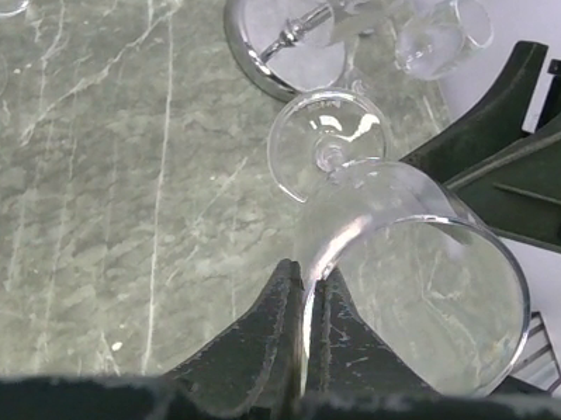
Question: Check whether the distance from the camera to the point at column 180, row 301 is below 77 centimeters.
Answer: yes

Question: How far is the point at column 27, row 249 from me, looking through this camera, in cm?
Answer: 46.3 centimeters.

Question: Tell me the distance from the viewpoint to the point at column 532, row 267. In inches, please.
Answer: Close to 31.6 inches.

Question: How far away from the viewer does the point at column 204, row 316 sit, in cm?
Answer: 52.9 centimeters or so.

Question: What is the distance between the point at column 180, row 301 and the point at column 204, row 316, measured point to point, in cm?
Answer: They're about 2.5 centimeters apart.

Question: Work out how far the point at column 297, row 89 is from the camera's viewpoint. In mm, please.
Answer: Roughly 635 millimeters.

